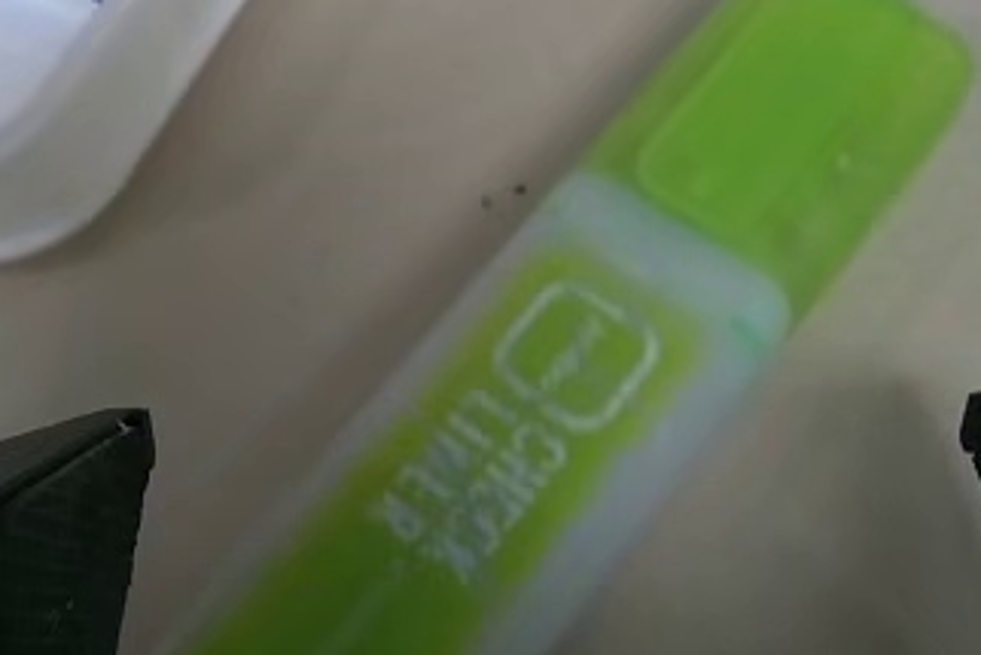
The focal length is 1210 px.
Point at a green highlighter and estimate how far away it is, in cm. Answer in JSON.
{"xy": [528, 479], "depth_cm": 9.8}
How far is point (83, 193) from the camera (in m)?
0.124
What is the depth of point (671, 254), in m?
0.105
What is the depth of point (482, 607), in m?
0.094
